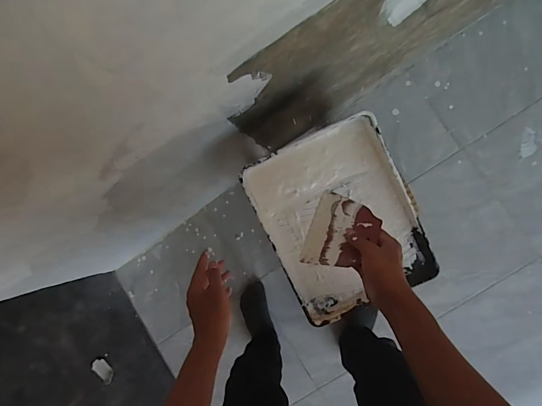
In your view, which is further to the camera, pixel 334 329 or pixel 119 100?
pixel 334 329

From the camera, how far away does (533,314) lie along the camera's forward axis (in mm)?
1071

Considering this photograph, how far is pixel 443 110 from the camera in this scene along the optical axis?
3.704 feet

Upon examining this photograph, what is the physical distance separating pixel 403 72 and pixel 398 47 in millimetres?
292

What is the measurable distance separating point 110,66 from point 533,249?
1.20 metres

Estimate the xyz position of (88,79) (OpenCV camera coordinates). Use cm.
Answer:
(-18.2, -12.3, 36.5)

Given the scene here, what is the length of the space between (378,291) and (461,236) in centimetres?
77.6

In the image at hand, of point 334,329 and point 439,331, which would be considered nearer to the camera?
point 439,331

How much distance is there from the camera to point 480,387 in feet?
1.29

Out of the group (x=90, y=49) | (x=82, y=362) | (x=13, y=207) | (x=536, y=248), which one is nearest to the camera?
(x=90, y=49)

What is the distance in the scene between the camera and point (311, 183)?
2.440ft

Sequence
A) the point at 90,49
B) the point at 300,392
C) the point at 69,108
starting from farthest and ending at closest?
the point at 300,392
the point at 69,108
the point at 90,49

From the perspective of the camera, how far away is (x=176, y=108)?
52.8 cm

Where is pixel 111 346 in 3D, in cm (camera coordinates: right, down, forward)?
(-58.2, 52.3, 133.8)

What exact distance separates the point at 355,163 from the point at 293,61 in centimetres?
23.8

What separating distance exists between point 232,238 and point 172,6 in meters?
0.94

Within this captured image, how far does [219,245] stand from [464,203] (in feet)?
2.58

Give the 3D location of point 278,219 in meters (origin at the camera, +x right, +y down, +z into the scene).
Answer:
(0.015, 0.035, 0.751)

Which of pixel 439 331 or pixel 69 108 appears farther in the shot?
pixel 439 331

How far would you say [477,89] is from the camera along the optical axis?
1.12 m

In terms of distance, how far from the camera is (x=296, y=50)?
1.901 ft

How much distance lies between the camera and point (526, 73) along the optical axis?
1.09 m

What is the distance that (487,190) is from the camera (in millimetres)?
1111
